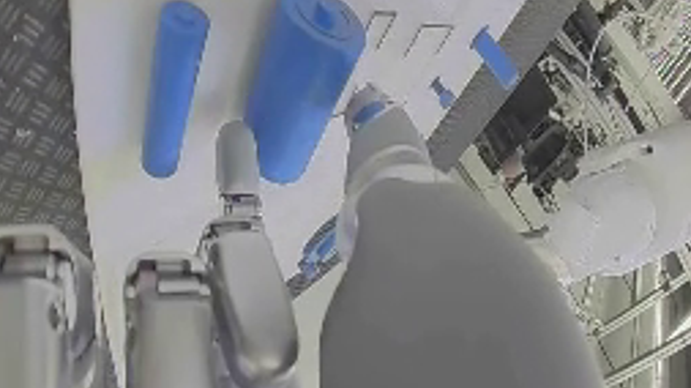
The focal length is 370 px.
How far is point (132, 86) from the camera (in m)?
0.11
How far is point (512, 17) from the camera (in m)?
0.31
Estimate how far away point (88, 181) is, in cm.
12.1
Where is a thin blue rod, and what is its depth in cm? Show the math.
Position in the image: (173, 86)
Edge pixels: (152, 176), (187, 5)
Size in the image = sqrt((187 - 152)^2 + (176 - 5)^2) = 175 px
True size: about 4.9 cm
Depth = focal length * true size / size in the image = 370 * 4.9 / 175 = 10.4 cm
